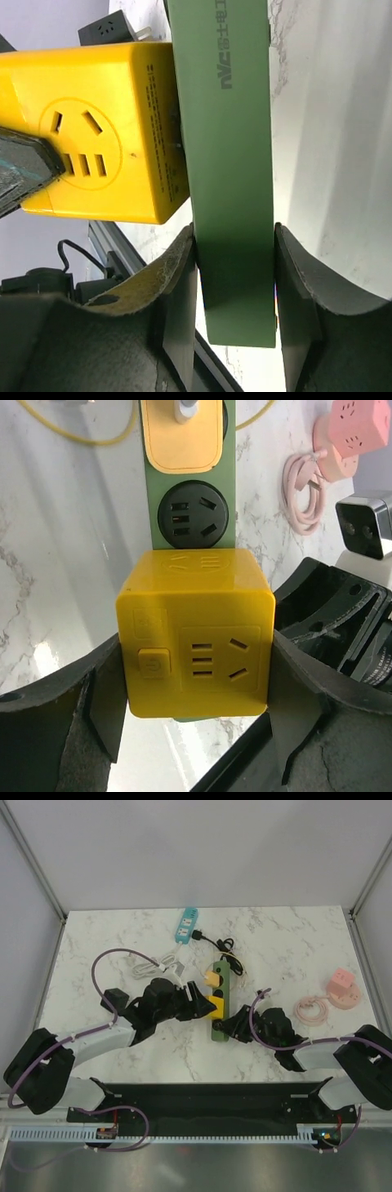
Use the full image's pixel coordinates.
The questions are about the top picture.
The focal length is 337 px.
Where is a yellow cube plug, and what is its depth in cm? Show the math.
Position in the image: (82, 134)
Edges: (72, 48), (93, 218)
Span in the image = sqrt((93 - 72)^2 + (218 - 48)^2) = 171 px
Real span: about 5.6 cm
Distance from the camera = focal length * real span / span in the image = 337 * 5.6 / 171 = 11.0 cm
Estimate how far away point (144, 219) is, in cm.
11.3
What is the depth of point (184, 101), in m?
0.101
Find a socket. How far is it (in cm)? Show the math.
Position in the image: (142, 134)
Edges: (75, 48), (89, 218)
Span in the image = sqrt((89 - 75)^2 + (218 - 48)^2) = 171 px
Real span: about 5.6 cm
Distance from the camera = focal length * real span / span in the image = 337 * 5.6 / 171 = 11.0 cm
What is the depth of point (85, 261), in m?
0.751
